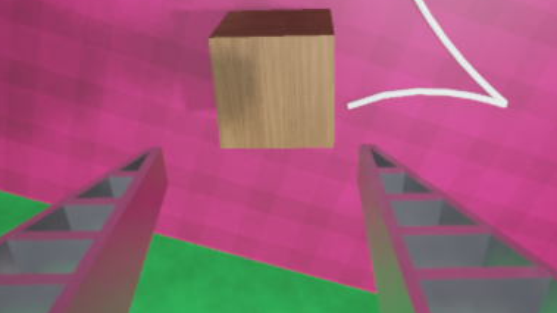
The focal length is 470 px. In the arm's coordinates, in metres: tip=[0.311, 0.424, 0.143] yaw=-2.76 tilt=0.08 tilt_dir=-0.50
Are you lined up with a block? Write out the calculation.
Block: at (274, 78)
Spot straight below the gripper: (279, 72)
Error right in the image ~ -0.002 m
Error up in the image ~ -0.003 m
Image right, in the arm's axes = (cos(yaw), sin(yaw)) = (cos(-2.76), sin(-2.76)) = (-0.928, -0.372)
Image up, in the arm's axes = (-sin(yaw), cos(yaw)) = (0.372, -0.928)
Move = error right * image right + error up * image up = -0.002 * (-0.928, -0.372) + (-0.003) * (0.372, -0.928) = (0.001, 0.004) m
New position = tip + move = (0.311, 0.424) + (0.001, 0.004) = (0.312, 0.428) m
Length of the move = sqrt(0.001**2 + 0.004**2) = 0.004 m
Lined up (within 0.02 m)? 0.004 < 0.02, so yes
